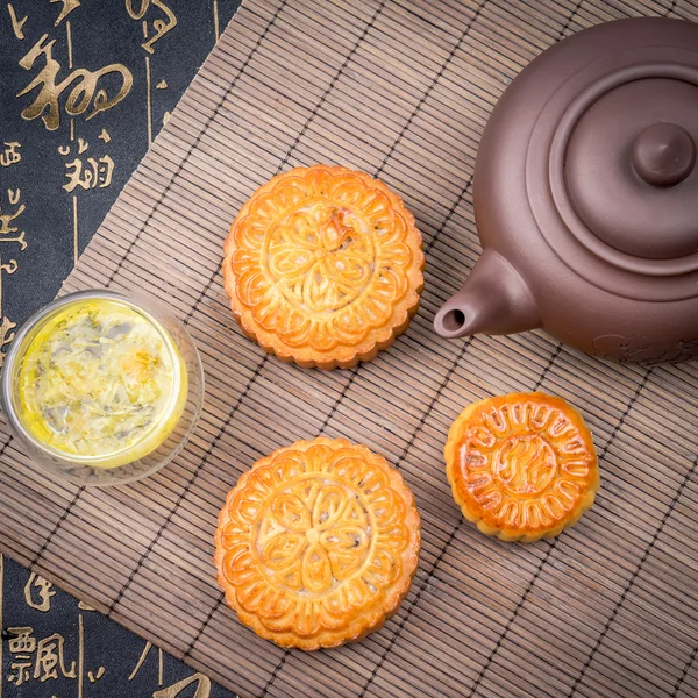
<question>Hey, how wide's the golden brown mooncake located at 318,545?
A. 7.5cm
B. 3.8cm</question>
<answer>A. 7.5cm</answer>
<question>Hey, how wide's the teapot spout?
A. 0.7cm
B. 0.3cm
C. 2.5cm
D. 1.3cm</question>
<answer>C. 2.5cm</answer>
<question>Hey, how wide's the teapot lid knob?
A. 0.5cm
B. 2.0cm
C. 1.0cm
D. 4.2cm</question>
<answer>B. 2.0cm</answer>
<question>what is distance of the teapot lid knob to the camera
A. 39.5cm
B. 84.2cm
C. 179.4cm</question>
<answer>A. 39.5cm</answer>
<question>the depth at the teapot spout?
A. 88.9cm
B. 43.1cm
C. 20.9cm
D. 183.5cm</question>
<answer>B. 43.1cm</answer>
